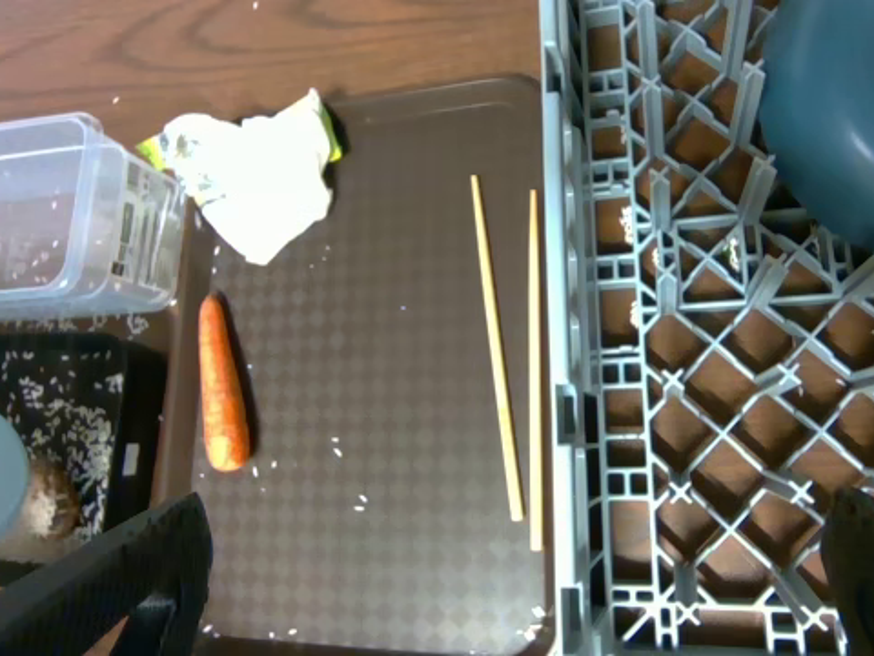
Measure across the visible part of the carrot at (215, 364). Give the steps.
Physical span ~ 13.2 cm
Edge pixels: (206, 298), (231, 470)
Span in pixels = sqrt((231 - 206)**2 + (470 - 298)**2) = 174 px
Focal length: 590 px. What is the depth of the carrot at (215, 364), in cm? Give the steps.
Depth = focal length * physical span / span in pixels = 590 * 13.2 / 174 = 44.8 cm
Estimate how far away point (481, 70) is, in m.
0.450
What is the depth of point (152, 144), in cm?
41.9
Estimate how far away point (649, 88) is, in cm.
34.3
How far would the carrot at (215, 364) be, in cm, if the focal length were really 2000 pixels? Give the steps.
Depth = focal length * physical span / span in pixels = 2000 * 13.2 / 174 = 151.7 cm
